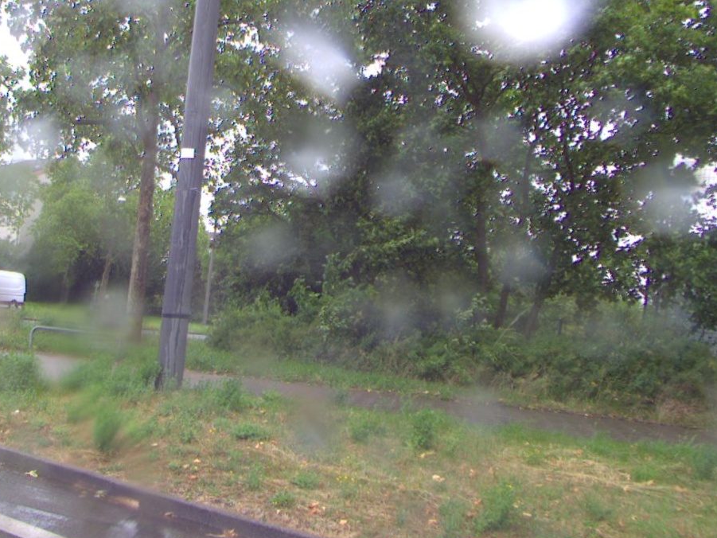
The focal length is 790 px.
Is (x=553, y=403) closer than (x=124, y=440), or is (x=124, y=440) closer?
(x=124, y=440)

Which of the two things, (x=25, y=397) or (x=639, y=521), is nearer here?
(x=639, y=521)

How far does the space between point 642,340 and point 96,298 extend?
57791mm

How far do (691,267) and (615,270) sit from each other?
1.22 meters

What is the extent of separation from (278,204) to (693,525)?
1143 inches

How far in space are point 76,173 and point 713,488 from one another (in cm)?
6486

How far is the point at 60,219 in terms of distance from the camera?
58118mm

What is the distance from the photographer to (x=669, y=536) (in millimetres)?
6142

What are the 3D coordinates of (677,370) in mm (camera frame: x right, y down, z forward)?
(5319, 1710, 14646)

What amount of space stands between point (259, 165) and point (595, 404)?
19876 millimetres

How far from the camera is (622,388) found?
14493 millimetres

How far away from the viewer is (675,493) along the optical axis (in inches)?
287

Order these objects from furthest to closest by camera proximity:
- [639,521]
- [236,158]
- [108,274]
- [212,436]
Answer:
[108,274], [236,158], [212,436], [639,521]

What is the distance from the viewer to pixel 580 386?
49.7 ft

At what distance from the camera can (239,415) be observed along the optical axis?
28.7 ft

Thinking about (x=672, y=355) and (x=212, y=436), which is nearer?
(x=212, y=436)

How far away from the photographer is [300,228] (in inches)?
1250

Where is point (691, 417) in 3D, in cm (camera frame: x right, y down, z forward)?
(532, 236, 1400)

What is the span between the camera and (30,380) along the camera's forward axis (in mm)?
8806

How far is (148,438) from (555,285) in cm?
1289

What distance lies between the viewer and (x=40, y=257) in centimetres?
6091

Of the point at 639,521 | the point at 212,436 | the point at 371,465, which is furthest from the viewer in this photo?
the point at 212,436

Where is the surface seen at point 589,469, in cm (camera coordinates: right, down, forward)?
(215, 186, 796)
